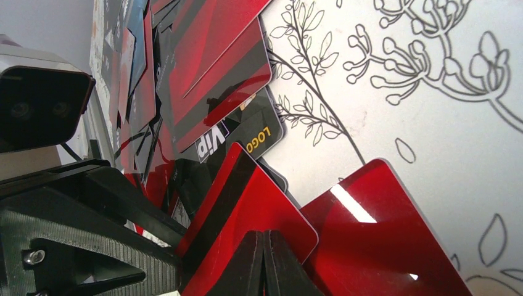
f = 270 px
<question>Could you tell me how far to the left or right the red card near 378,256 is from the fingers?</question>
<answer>Best guess: 2.9 cm right.</answer>
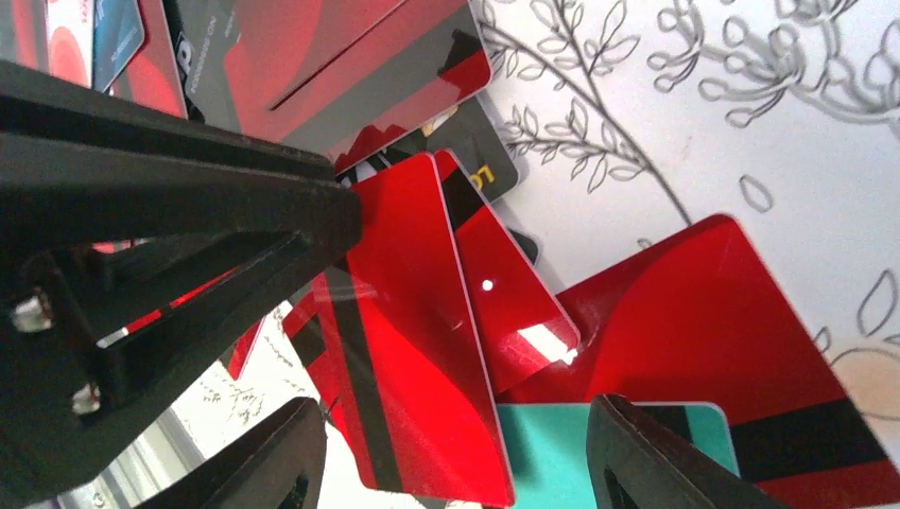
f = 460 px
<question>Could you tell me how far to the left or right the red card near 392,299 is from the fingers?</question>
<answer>Best guess: 1.9 cm left.</answer>
